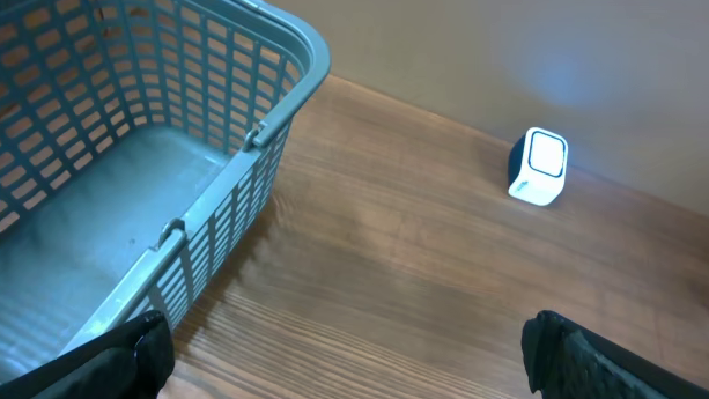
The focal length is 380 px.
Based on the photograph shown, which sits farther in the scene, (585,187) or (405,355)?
(585,187)

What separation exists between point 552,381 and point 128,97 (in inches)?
25.17

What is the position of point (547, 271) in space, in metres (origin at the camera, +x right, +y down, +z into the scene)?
(0.336, 0.125, 0.651)

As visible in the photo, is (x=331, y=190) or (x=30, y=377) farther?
(x=331, y=190)

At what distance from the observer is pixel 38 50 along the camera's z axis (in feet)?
1.259

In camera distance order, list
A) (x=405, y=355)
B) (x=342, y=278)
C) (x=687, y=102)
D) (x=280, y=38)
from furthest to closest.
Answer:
(x=687, y=102)
(x=342, y=278)
(x=405, y=355)
(x=280, y=38)

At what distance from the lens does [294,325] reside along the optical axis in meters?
0.498

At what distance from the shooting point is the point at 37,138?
47.0 centimetres

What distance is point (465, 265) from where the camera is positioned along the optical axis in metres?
0.616

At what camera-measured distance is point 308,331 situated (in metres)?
0.499

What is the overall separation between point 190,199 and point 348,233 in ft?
0.798

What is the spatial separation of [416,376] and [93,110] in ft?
1.818

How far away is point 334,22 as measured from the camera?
708mm

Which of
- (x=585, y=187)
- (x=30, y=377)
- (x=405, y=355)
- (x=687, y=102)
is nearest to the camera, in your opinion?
(x=30, y=377)

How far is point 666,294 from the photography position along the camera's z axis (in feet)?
2.258

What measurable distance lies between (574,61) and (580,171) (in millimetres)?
270

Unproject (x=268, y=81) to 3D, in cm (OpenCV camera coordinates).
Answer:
(-10.1, -13.9, 44.2)

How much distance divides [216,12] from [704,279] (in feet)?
3.193

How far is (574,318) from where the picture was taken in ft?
2.003

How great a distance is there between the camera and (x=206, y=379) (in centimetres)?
44.1

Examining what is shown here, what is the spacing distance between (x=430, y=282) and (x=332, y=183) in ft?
0.754

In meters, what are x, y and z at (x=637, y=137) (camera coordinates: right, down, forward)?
(0.562, -0.124, 0.736)

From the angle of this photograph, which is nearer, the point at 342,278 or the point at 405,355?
the point at 405,355
